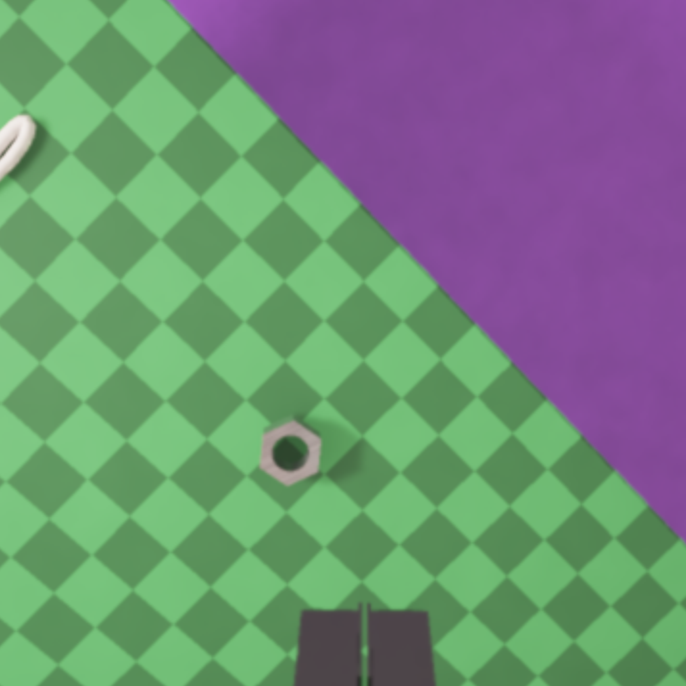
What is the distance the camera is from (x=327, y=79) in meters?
0.957

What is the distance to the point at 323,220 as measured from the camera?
0.365 m

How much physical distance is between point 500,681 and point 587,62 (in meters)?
0.894

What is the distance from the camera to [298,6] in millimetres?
943

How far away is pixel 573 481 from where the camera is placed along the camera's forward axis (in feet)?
1.292

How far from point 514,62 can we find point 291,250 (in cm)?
76.3

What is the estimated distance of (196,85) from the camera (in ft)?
1.154

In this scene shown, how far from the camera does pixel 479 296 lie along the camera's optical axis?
1009 millimetres

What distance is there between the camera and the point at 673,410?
1.056 m

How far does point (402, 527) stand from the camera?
38.8 centimetres

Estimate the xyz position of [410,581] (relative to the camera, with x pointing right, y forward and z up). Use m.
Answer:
(0.041, 0.392, -0.144)

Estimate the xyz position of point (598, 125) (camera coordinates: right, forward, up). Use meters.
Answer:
(0.384, 0.997, 0.325)
